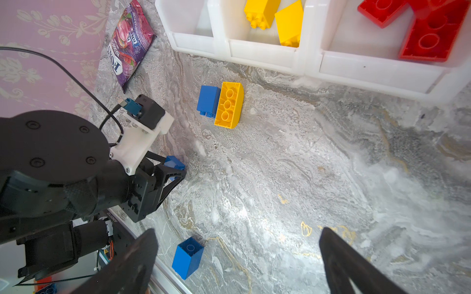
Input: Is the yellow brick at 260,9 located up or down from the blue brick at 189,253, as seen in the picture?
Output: Up
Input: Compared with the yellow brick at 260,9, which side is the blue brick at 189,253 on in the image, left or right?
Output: Left
